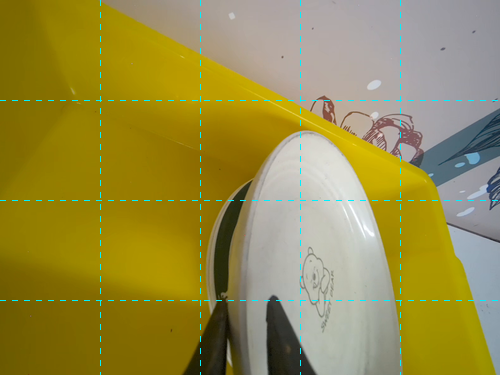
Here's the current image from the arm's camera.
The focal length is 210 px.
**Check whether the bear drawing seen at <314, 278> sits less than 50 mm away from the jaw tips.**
no

